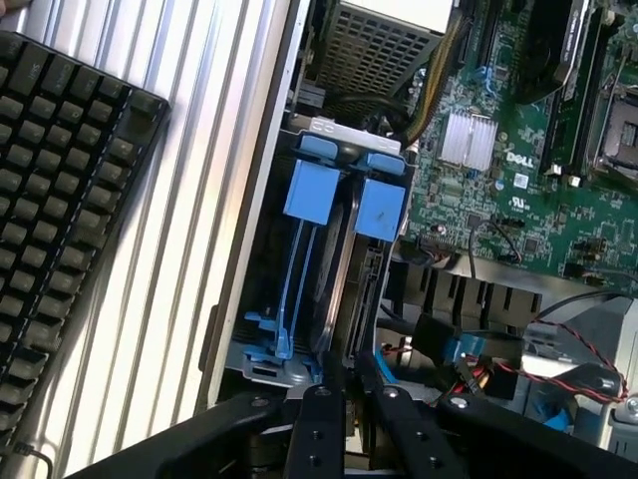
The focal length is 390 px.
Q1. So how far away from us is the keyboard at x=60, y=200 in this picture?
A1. 282 millimetres

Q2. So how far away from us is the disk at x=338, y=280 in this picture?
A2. 192 millimetres

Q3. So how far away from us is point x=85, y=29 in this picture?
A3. 318 millimetres

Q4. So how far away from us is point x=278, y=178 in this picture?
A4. 188 millimetres

